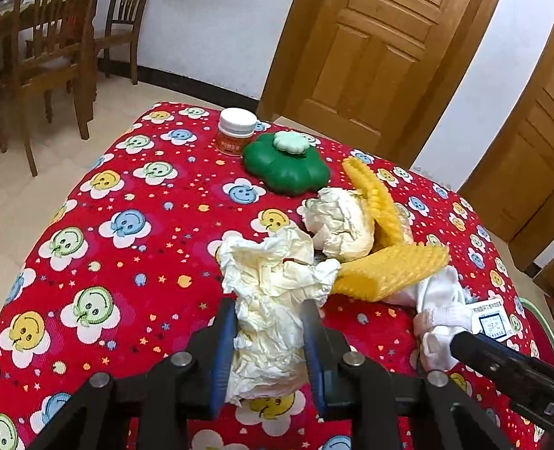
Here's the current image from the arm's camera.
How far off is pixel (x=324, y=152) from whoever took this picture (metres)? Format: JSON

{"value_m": 0.364}

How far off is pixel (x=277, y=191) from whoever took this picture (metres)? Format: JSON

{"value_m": 0.274}

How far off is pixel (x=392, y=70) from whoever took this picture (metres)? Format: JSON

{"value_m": 1.374}

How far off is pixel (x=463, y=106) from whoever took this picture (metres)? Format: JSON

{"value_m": 1.166}

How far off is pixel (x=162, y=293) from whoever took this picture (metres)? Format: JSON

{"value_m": 0.165}

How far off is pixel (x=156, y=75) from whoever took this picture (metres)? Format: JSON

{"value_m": 1.653}

